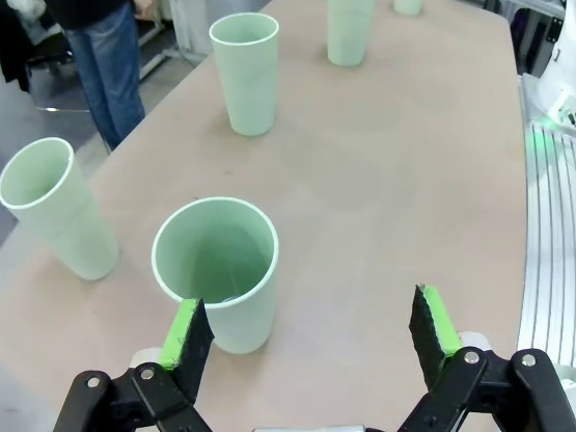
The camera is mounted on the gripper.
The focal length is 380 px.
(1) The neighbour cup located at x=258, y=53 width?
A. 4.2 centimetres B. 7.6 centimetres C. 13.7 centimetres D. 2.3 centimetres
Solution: B
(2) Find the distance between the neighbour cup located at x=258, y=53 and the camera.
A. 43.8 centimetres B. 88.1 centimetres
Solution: A
